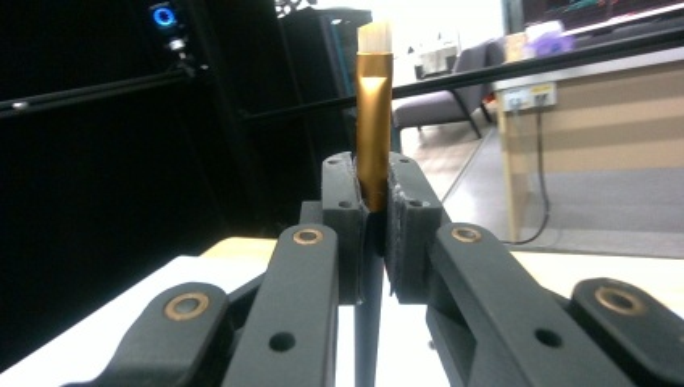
### Out of the spot at (505, 91) and the spot at (521, 194), which one is the farther away?
the spot at (521, 194)

### Can you tell how far the spot at (204, 160) is from the camera?
~1.5 metres

### What's the distance from my viewpoint to the spot at (286, 189)?
~1.6 metres

### How far from the camera would you say the spot at (229, 210) is?
~1.6 metres

